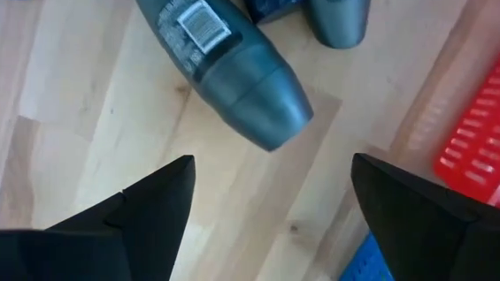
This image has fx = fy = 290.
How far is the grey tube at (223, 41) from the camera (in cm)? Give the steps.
True size ≈ 4.2 cm
Edge pixels: (183, 75), (249, 21)
Size in pixels = √((249 - 183)² + (75 - 21)²) = 85 px
Distance from the camera = focal length × true size / size in pixels = 290 × 4.2 / 85 = 14.3 cm
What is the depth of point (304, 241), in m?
0.203
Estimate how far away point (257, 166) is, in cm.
18.6
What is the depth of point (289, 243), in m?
0.202
